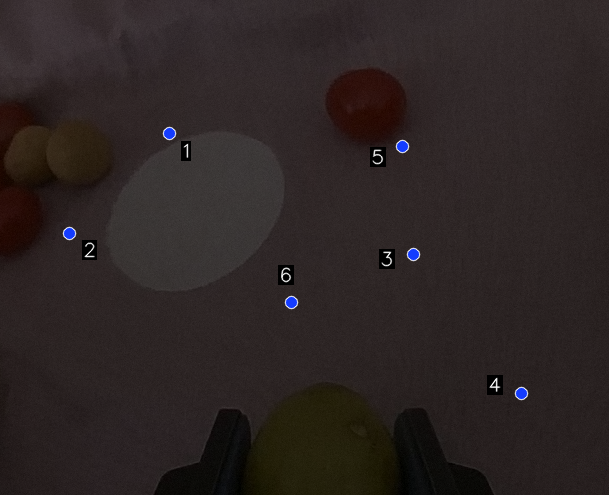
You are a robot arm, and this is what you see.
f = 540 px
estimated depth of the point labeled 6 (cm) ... 16.6
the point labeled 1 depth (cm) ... 21.8
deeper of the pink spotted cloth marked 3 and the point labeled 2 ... point labeled 2
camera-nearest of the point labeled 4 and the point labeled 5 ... point labeled 4
